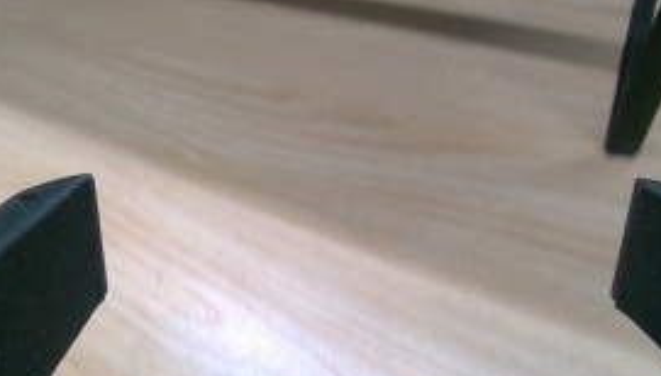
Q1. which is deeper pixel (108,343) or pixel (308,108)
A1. pixel (308,108)

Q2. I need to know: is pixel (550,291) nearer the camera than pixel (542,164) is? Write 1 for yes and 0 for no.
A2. 1

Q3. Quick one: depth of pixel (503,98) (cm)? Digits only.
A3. 26.5

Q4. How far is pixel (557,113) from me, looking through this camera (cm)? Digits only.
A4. 25.6

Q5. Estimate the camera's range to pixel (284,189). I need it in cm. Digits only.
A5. 20.5

